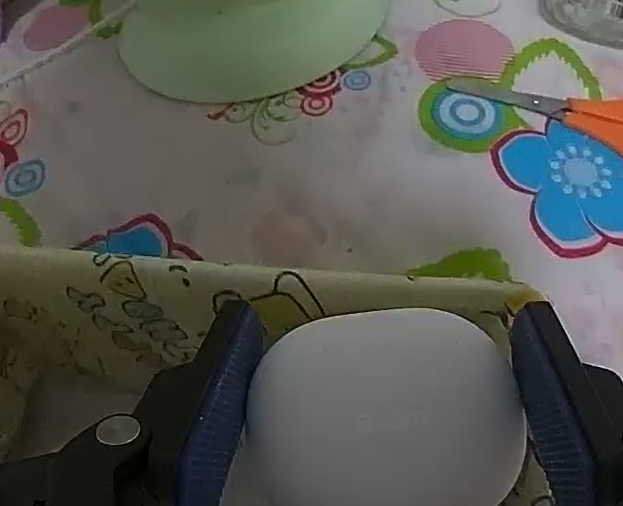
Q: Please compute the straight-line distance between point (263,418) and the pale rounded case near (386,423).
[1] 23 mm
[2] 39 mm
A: 1
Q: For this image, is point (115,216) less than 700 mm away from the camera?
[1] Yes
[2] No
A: 1
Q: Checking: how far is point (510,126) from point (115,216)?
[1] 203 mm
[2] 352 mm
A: 1
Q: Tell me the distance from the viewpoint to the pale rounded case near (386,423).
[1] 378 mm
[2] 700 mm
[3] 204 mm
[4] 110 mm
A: 4
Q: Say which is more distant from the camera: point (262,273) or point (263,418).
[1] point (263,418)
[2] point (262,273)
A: 2
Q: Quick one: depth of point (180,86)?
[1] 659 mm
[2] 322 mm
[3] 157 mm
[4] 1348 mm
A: 2
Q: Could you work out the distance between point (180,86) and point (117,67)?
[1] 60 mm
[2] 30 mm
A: 1
